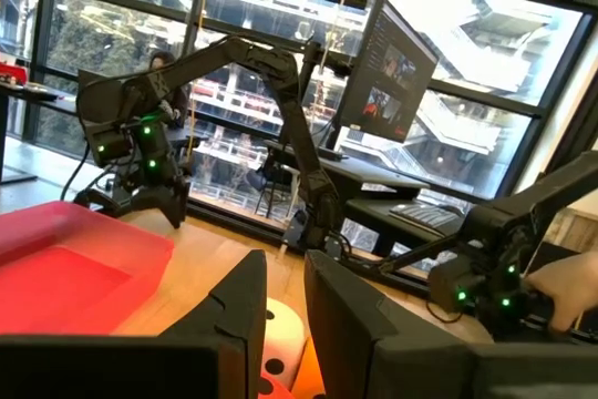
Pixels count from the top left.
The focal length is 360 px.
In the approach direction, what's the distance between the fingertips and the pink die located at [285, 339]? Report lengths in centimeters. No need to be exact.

About 16cm.

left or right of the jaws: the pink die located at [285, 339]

Right.

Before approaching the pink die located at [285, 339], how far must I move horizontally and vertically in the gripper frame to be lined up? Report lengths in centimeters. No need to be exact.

2cm to the right and 17cm down.

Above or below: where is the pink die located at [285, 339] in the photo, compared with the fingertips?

Below.

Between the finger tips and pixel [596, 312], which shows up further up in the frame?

The finger tips.

